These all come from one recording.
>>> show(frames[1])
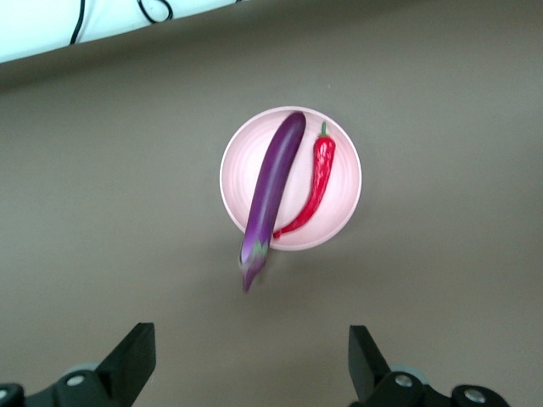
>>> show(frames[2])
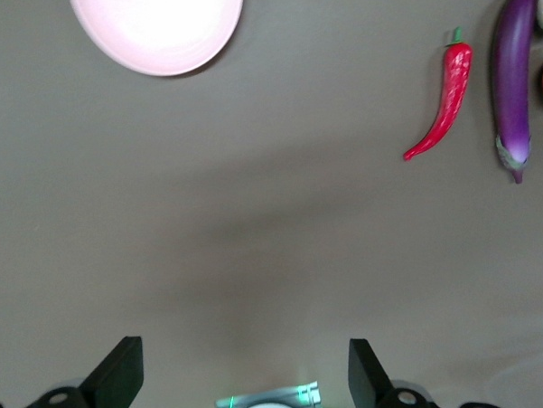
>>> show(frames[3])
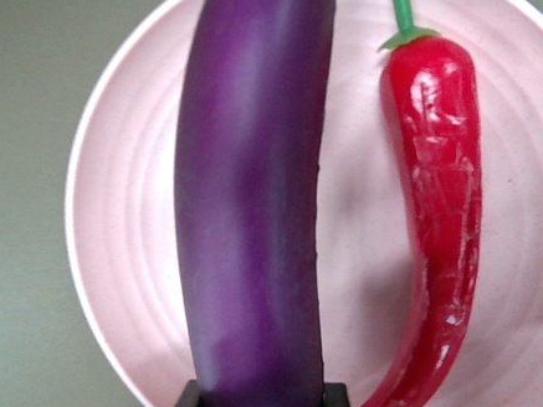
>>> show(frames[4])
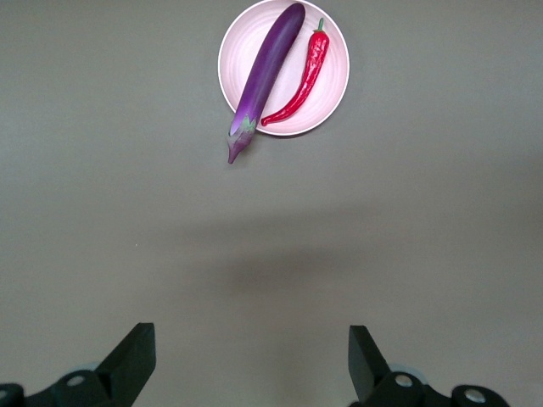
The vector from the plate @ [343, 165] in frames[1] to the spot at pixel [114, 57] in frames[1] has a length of 37cm.
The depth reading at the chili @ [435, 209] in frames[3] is 15cm.
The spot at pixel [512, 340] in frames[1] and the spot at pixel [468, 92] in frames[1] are 37cm apart.
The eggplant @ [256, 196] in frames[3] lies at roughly 11cm from the camera.
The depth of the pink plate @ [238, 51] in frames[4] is 50cm.
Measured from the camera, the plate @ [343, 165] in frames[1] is 47cm away.
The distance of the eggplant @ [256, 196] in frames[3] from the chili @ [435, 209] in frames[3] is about 7cm.
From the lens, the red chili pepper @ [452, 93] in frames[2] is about 46cm away.
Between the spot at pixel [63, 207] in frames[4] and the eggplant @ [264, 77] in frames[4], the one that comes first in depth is the eggplant @ [264, 77] in frames[4].
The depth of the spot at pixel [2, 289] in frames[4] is 58cm.
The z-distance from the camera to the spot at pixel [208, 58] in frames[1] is 47cm.
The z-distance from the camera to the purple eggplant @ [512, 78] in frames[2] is 45cm.
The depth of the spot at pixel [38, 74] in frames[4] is 51cm.
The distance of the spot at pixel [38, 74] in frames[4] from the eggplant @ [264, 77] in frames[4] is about 36cm.
